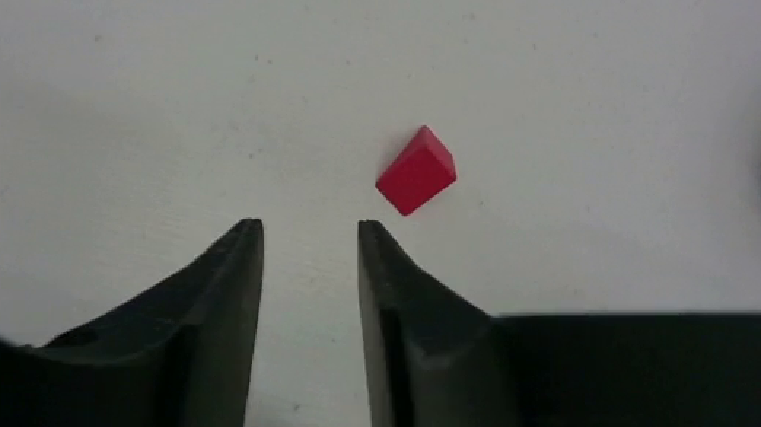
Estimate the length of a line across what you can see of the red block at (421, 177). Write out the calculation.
Physical size: about 3.3 cm
Opposite edges: (400, 155), (436, 194)
Size in pixels = sqrt((436 - 400)^2 + (194 - 155)^2) = 53 px
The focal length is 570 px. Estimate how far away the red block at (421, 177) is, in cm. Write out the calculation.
Depth = focal length * physical size / size in pixels = 570 * 3.3 / 53 = 35.5 cm
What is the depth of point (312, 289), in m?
0.32
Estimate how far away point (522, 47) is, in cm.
43.2
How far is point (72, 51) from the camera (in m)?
0.29
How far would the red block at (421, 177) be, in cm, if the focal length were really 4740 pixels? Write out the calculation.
Depth = focal length * physical size / size in pixels = 4740 * 3.3 / 53 = 295.1 cm
